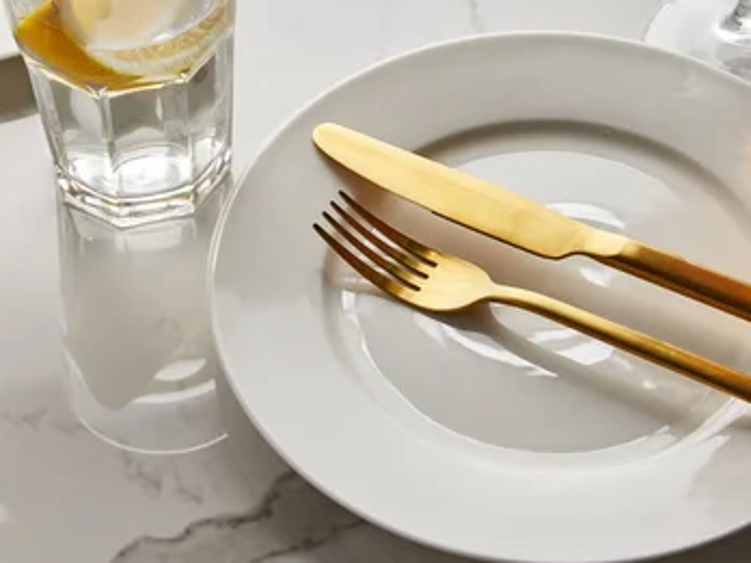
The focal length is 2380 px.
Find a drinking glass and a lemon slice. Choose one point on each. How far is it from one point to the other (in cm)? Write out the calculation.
Drinking glass: at (121, 9), depth ~ 76.9 cm
Lemon slice: at (143, 22), depth ~ 77.8 cm
Offset across the image ~ 0.7 cm
Depth offset = 77.8 - 76.9 = 0.9 cm
Distance = sqrt(offset across the image**2 + depth offset**2) = sqrt(0.7**2 + 0.9**2) = 1.1 cm
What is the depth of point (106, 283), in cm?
80.1
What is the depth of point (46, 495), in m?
0.74
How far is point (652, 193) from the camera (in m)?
0.80
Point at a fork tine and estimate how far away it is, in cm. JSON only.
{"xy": [363, 266], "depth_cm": 77.6}
